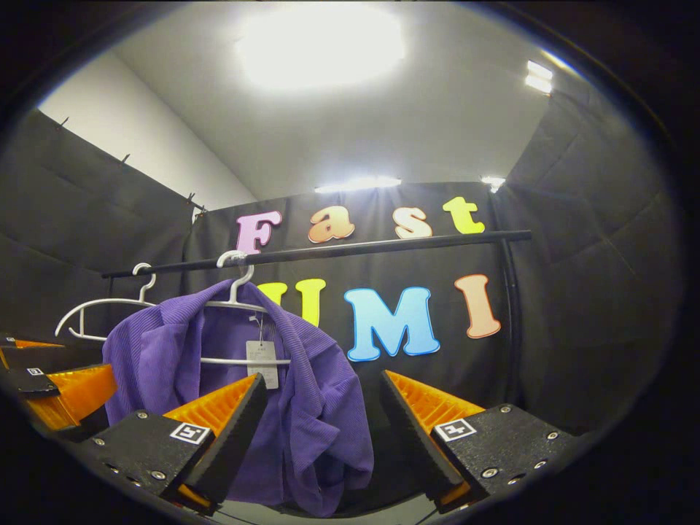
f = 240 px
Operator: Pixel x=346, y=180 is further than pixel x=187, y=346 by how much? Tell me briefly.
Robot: Something like 267.8 cm.
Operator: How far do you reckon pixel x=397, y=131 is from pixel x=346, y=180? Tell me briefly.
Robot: approx 105.4 cm
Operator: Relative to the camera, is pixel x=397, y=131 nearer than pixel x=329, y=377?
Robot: no
